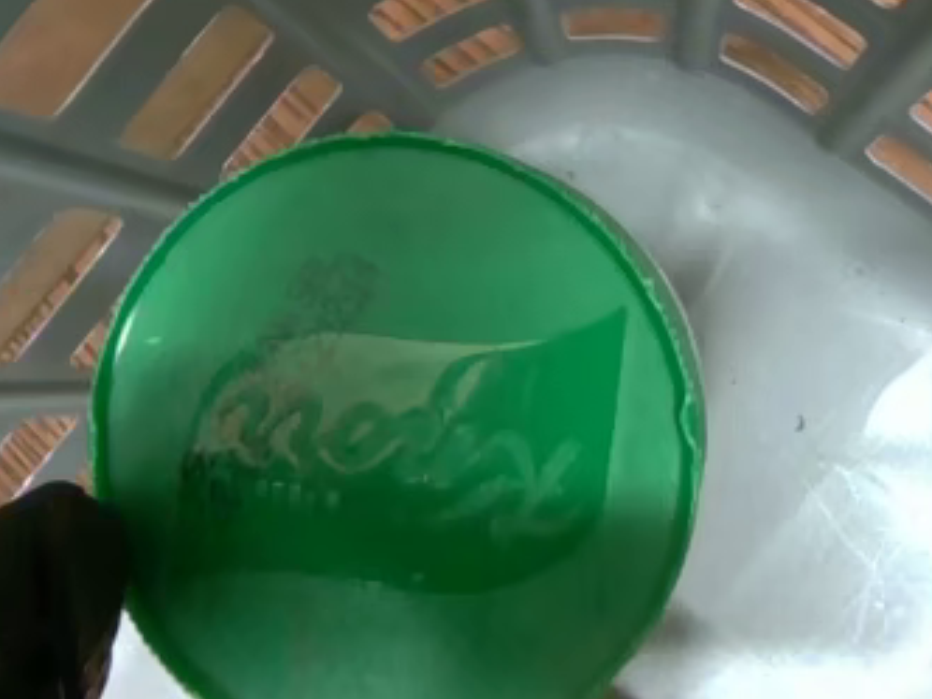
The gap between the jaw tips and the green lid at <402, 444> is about 1.8 centimetres.
